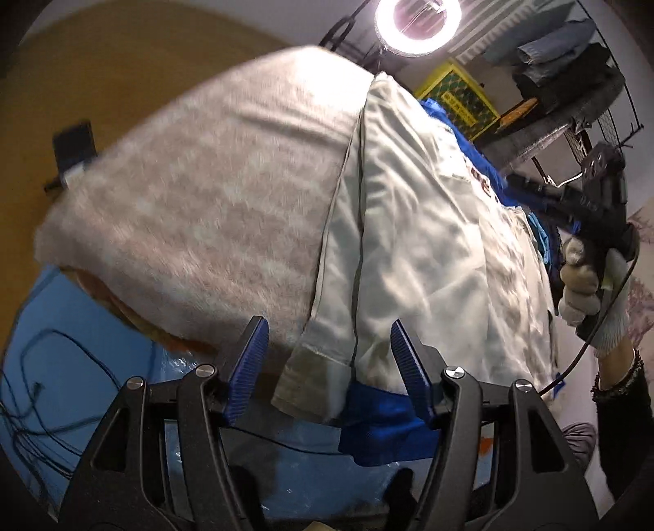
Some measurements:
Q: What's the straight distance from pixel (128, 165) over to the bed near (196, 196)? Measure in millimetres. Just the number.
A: 68
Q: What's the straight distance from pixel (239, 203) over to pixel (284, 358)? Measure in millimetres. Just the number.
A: 107
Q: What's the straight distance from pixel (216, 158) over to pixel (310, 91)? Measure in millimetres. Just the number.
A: 202
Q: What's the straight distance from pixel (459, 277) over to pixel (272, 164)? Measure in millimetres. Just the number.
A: 181
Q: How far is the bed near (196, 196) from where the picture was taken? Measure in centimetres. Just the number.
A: 15.2
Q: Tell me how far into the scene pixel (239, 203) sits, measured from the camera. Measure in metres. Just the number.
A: 0.166
